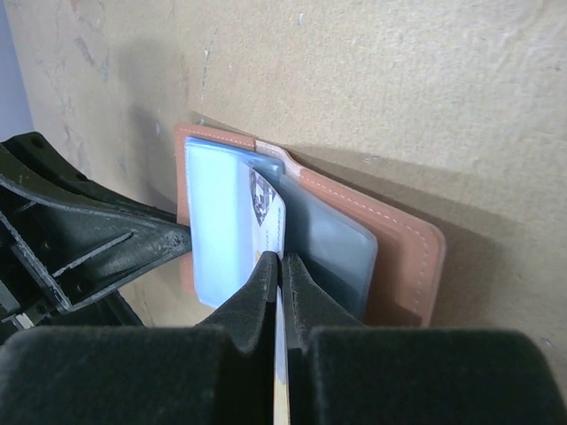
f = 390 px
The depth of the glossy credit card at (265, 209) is 16.3 centimetres.
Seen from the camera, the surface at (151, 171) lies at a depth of 26.9 centimetres.
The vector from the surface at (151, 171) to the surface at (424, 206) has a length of 20.5 centimetres.
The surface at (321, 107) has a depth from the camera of 13.8 centimetres.
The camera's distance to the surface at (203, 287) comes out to 21.7 centimetres.
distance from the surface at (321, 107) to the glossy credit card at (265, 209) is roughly 4.9 centimetres
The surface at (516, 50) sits 8.9 centimetres from the camera.
